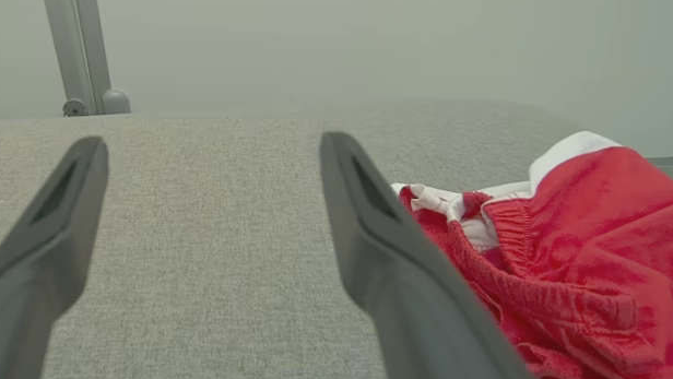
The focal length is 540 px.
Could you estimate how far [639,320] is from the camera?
0.827 feet

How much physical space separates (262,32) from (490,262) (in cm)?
52.7

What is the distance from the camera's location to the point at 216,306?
0.282 meters

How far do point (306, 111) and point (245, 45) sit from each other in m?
0.320

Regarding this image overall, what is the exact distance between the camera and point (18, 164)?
0.368m

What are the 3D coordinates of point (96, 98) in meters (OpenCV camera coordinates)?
(-0.354, -0.131, 0.747)

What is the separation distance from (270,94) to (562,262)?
1.883ft

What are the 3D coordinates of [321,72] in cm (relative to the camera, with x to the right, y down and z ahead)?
(-1.9, -17.0, 79.6)

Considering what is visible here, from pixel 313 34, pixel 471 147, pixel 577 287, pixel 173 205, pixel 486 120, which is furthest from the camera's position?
pixel 313 34

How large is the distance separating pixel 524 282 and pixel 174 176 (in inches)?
8.74

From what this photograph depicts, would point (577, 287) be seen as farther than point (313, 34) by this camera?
No

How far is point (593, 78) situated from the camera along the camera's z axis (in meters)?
0.880

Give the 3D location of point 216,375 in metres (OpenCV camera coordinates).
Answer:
(-0.054, 0.084, 0.252)

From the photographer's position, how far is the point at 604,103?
90.9 cm

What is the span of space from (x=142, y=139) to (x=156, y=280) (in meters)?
0.164

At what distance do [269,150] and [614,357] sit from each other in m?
0.243

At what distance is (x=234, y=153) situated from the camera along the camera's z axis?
0.405 m

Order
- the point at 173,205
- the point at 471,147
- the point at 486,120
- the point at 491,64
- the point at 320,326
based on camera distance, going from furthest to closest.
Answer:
the point at 491,64
the point at 486,120
the point at 471,147
the point at 173,205
the point at 320,326

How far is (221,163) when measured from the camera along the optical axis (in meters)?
0.389

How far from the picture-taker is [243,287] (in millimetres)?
294

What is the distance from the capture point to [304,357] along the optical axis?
10.48 inches

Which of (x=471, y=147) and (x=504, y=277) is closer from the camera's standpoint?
(x=504, y=277)
